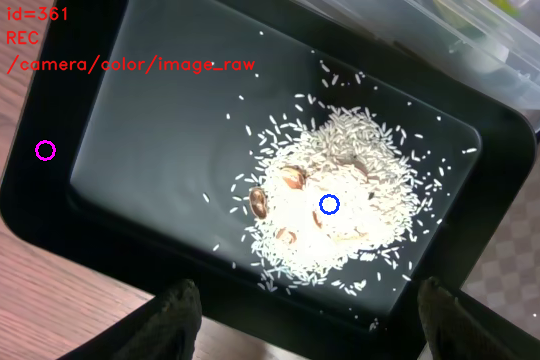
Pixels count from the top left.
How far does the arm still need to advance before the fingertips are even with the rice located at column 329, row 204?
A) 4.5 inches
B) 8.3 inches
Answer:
A) 4.5 inches
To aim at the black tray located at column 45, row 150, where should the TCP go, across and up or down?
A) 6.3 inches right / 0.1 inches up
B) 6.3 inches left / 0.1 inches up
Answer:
B) 6.3 inches left / 0.1 inches up
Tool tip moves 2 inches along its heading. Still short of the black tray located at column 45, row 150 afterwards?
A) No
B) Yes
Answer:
B) Yes
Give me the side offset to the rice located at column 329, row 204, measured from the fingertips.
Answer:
0.6 inches right
